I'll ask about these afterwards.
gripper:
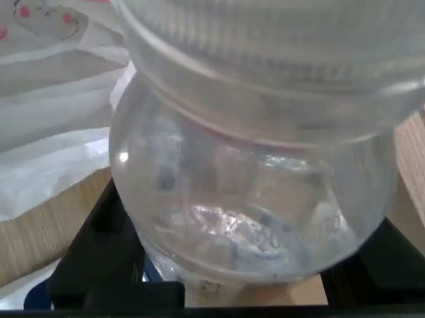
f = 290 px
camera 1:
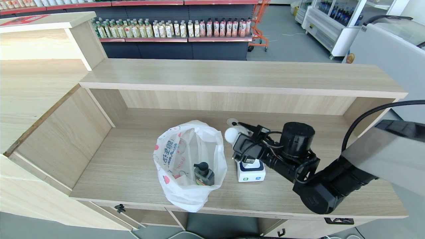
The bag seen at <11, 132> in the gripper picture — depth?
~232 millimetres

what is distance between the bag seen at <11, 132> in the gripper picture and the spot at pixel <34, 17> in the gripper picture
~135 millimetres

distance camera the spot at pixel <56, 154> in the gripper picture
~205 millimetres

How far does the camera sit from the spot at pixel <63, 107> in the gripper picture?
~276 millimetres

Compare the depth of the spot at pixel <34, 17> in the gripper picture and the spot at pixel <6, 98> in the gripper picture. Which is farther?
the spot at pixel <34, 17> in the gripper picture

